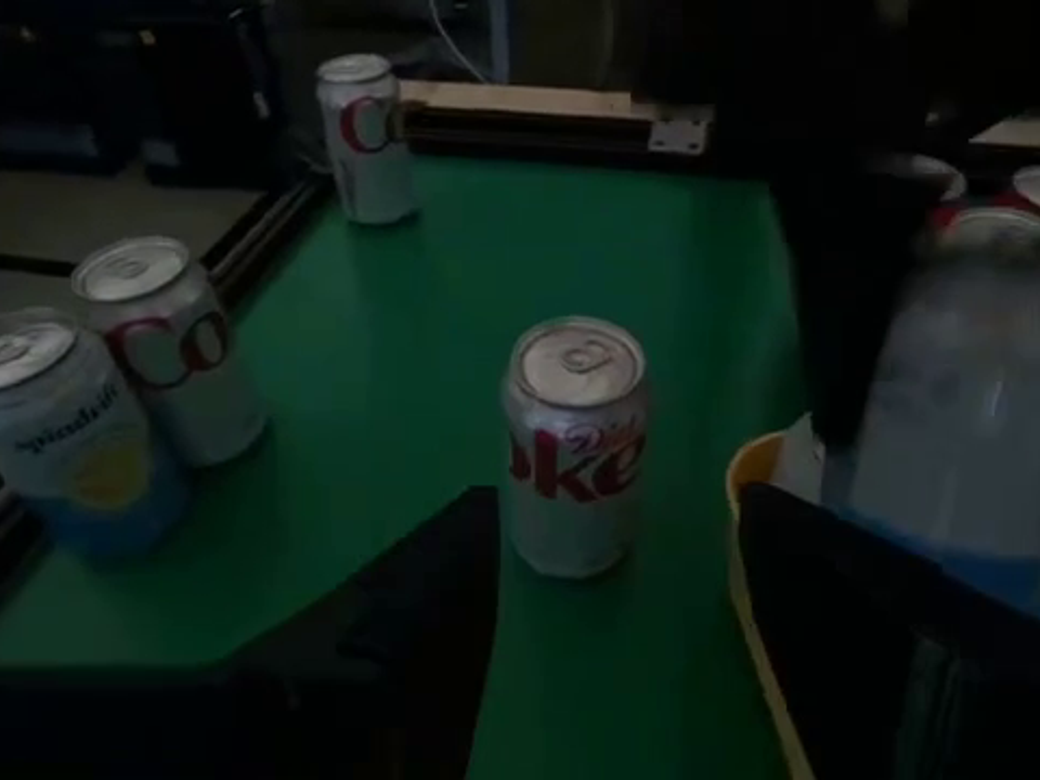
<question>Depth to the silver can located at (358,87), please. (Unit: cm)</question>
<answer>51.3 centimeters</answer>
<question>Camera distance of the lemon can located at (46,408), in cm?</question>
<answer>29.6 centimeters</answer>
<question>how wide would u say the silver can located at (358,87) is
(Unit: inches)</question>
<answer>2.3 inches</answer>
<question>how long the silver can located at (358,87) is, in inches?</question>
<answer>5.0 inches</answer>
